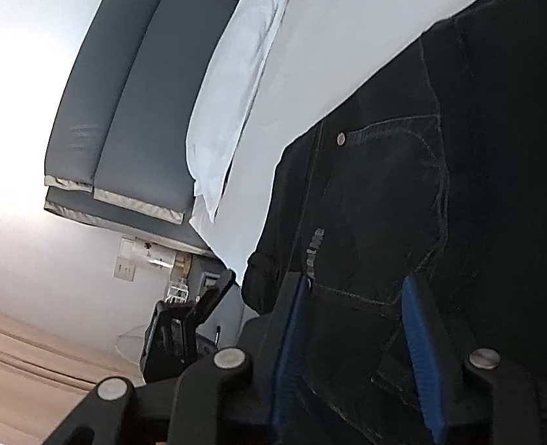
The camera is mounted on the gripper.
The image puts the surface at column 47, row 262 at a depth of 1.44 m.
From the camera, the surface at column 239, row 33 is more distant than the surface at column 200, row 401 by 1.12 m.
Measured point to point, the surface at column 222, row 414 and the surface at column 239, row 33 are 1.30 m apart.
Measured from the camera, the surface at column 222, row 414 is 0.07 m away.
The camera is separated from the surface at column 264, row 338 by 0.10 m.
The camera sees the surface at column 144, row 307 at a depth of 1.52 m.
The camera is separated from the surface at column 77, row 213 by 1.29 m.
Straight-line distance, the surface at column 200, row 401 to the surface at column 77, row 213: 1.40 m.
